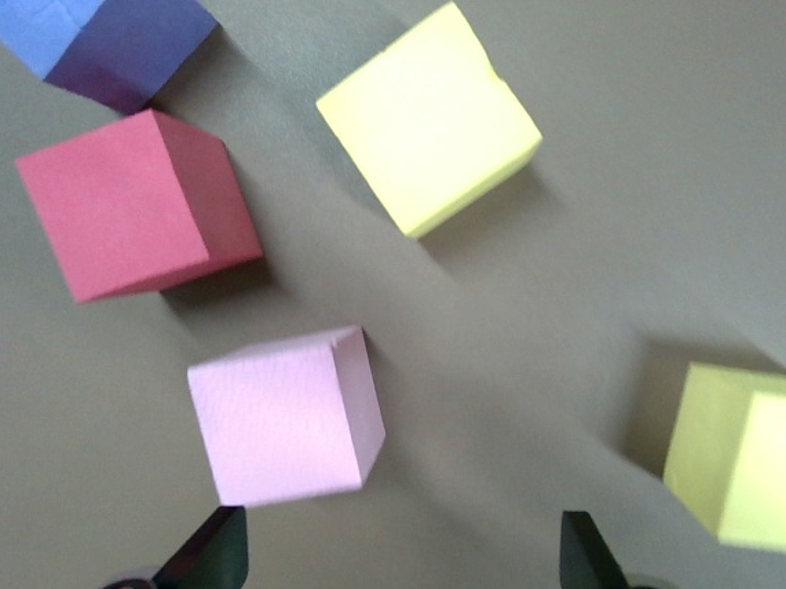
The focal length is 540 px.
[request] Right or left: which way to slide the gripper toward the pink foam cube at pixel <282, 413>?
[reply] left
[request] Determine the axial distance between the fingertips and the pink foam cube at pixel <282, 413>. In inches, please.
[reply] 1.9
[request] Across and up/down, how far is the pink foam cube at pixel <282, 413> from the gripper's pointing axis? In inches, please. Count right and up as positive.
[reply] (-2.0, 1.1)
